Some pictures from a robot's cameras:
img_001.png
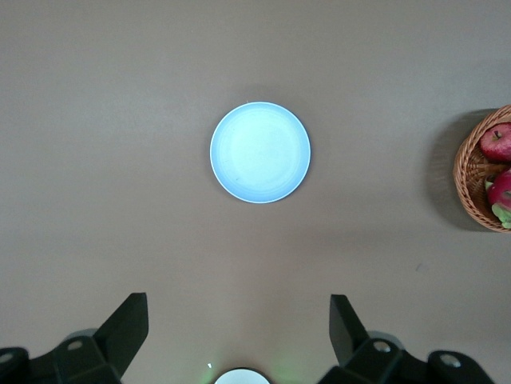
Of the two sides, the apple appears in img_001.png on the right.
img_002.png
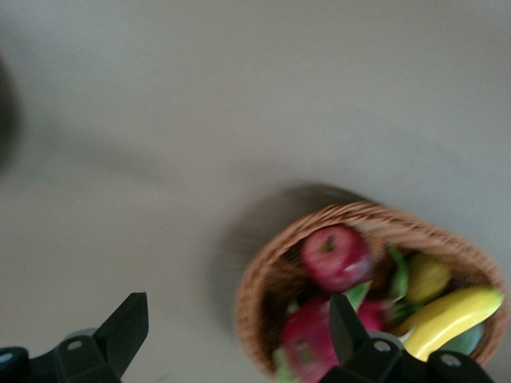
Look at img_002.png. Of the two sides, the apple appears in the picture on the right.
